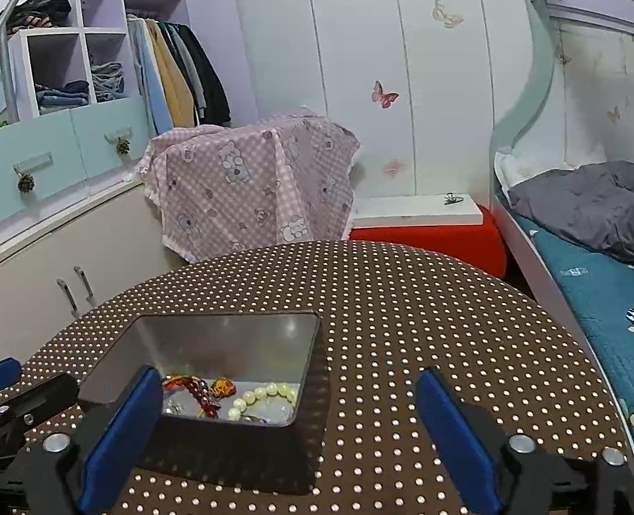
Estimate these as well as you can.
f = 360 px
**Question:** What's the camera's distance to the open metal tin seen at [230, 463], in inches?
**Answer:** The open metal tin seen at [230, 463] sits about 6.5 in away.

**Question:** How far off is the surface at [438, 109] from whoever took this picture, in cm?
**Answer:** 148.0 cm, roughly.

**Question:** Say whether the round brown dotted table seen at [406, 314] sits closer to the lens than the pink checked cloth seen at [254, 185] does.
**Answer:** Yes.

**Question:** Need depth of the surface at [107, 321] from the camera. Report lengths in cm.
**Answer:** Approximately 37.3 cm.

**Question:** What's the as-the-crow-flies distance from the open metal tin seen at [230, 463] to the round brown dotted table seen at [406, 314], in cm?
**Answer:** It's about 20.8 cm.

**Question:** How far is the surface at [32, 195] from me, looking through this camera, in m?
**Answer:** Close to 0.731 m.

